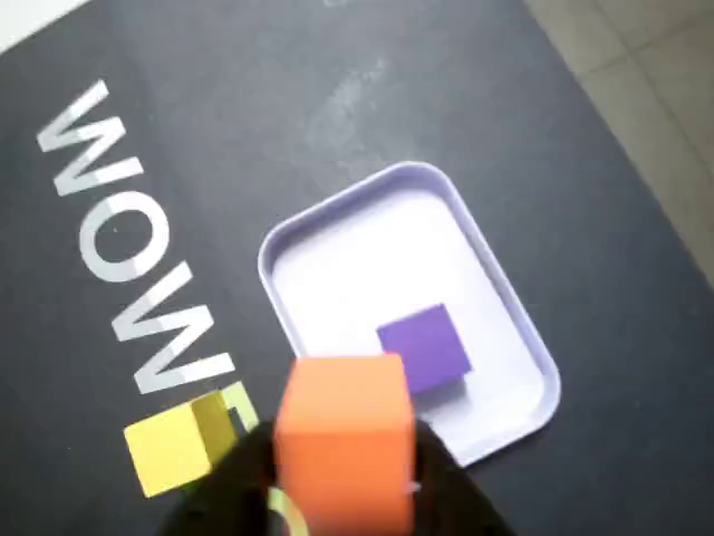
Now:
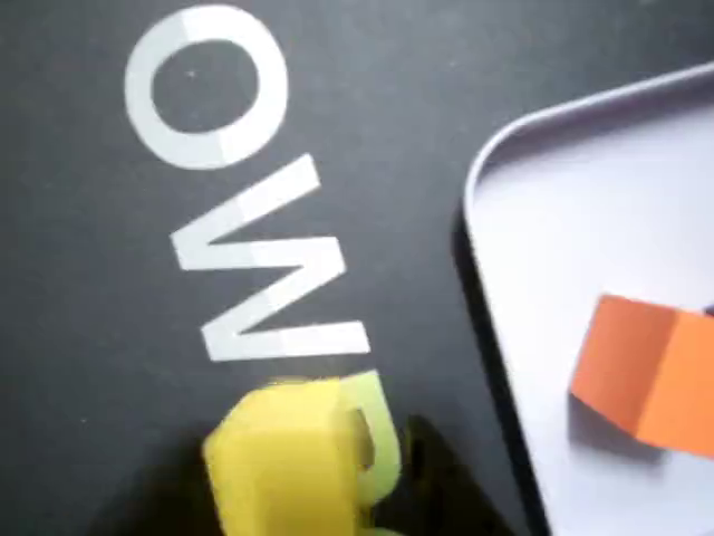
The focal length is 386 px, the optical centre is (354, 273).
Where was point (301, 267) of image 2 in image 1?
[188, 326]
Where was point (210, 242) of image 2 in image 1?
[134, 322]
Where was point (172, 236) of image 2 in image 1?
[112, 322]
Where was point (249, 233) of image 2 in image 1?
[156, 312]
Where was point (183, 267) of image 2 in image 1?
[120, 339]
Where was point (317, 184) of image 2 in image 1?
[191, 276]
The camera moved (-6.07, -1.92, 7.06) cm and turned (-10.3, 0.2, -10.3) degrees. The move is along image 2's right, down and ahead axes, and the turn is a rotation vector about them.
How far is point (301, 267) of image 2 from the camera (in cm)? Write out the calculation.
In image 1: (188, 326)
Lens distortion: small
Corrected for the turn = (188, 326) rotated by (10.3, -0.2, 10.3) degrees = (186, 226)
Shift in x = 186 - 301 = -115 px
Pixels from centre = 186 - 354 = -168 px
Depth = (focal length × move right - pixels from centre × move ahead) / shift = (386 × (-6.07) - (-168) × 7.06) / (-115) = (-2343.02 - (-1186.08)) / (-115) = -1156.94 / (-115) = 10.1 cm
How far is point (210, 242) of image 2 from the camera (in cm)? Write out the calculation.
In image 1: (134, 322)
Lens distortion: small
Corrected for the turn = (134, 322) rotated by (10.3, -0.2, 10.3) degrees = (133, 212)
Shift in x = 133 - 210 = -77 px
Pixels from centre = 133 - 354 = -221 px
Depth = (focal length × move right - pixels from centre × move ahead) / shift = (386 × (-6.07) - (-221) × 7.06) / (-77) = (-2343.02 - (-1560.26)) / (-77) = -782.76 / (-77) = 10.2 cm
